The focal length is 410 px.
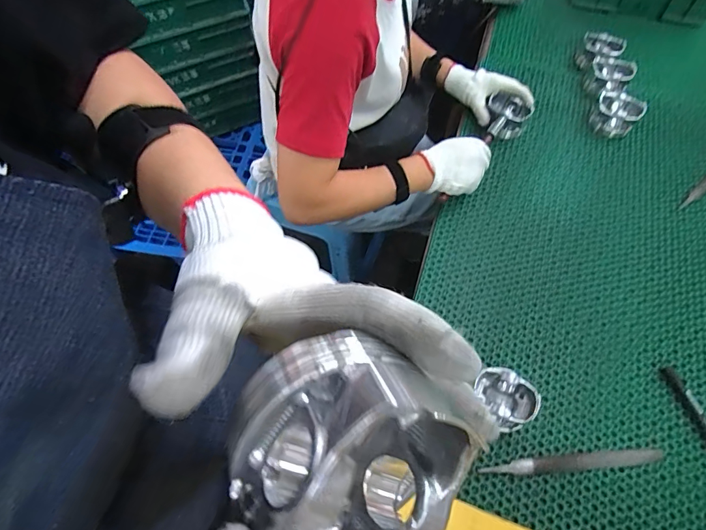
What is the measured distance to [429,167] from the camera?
632mm

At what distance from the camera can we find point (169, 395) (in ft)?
0.45

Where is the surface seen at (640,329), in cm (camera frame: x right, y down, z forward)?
(42.6, 9.6, 58.4)

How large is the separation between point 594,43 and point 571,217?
1.388 ft

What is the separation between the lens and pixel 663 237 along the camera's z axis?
65.0 cm

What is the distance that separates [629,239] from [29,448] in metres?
0.77

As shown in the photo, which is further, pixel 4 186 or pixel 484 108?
pixel 484 108

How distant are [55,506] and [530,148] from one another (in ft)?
2.60

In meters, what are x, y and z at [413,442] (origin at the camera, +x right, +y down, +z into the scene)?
(0.023, 0.065, 0.151)

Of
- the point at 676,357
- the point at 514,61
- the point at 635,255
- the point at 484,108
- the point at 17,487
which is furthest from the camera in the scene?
the point at 514,61

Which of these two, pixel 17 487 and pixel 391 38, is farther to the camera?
pixel 391 38

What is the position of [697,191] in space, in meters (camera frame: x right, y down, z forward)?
(0.608, -0.129, 0.688)

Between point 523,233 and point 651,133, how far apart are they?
1.189 ft

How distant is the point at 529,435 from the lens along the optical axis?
53.0cm

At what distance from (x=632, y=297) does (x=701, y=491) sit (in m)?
0.26

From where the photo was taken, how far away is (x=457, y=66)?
779 millimetres

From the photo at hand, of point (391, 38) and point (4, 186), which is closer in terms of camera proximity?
point (4, 186)

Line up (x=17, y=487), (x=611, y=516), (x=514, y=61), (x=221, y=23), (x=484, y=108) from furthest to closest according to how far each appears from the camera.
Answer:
(x=221, y=23) > (x=514, y=61) > (x=484, y=108) > (x=611, y=516) > (x=17, y=487)

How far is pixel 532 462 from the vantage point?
0.51m

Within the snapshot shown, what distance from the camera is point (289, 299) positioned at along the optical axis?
0.17 metres

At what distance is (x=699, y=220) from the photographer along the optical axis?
2.163 ft

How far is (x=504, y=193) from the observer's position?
2.339 feet

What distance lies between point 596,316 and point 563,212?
0.19m
